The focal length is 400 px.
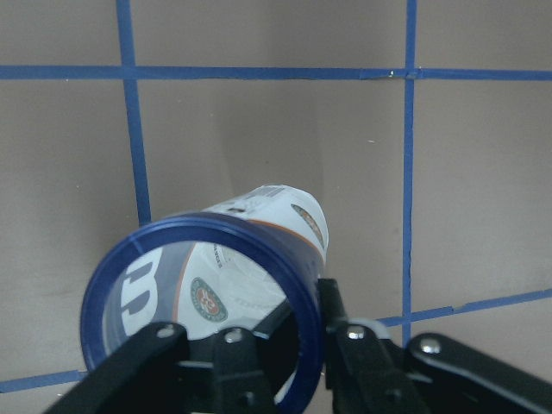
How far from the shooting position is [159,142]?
0.322m

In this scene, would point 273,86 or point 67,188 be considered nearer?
point 67,188

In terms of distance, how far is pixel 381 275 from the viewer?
39.4 cm

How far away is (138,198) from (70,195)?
5.0cm

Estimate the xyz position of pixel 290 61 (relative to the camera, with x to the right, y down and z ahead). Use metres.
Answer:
(0.006, -0.122, 0.341)

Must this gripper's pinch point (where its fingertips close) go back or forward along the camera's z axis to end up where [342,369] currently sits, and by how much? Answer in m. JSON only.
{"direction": "back", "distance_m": 0.054}

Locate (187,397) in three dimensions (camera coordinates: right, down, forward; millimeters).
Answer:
(-24, 49, 103)

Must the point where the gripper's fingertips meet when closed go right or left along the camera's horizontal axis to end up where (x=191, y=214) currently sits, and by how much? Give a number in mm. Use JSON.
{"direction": "left", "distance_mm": 42}

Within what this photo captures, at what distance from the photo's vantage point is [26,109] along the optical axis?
294 mm

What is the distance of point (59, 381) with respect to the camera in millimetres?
327

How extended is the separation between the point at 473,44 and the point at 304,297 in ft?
1.194

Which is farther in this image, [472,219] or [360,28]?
[472,219]

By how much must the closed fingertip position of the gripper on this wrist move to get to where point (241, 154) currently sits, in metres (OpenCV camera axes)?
(-0.047, -0.082, 0.182)

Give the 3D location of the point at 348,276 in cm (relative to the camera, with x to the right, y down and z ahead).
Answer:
(6.3, 6.7, 38.4)

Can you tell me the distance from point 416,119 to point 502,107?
100 millimetres

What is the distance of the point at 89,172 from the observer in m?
0.311

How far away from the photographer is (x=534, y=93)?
0.413 meters

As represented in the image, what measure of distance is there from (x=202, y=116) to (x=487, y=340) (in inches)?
15.03

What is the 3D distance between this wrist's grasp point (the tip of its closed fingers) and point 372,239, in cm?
23.8

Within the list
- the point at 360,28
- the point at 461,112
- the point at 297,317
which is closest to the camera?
the point at 297,317

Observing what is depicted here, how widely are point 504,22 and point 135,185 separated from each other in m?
0.378

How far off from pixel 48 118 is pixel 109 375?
0.877ft

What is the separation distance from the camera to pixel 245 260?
0.203 m

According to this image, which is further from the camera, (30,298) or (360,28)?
(360,28)

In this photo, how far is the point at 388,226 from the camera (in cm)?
38.8

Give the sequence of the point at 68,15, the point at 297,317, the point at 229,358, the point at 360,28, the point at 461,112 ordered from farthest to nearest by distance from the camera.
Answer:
the point at 461,112, the point at 360,28, the point at 68,15, the point at 297,317, the point at 229,358

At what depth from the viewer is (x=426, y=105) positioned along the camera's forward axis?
1.253 ft
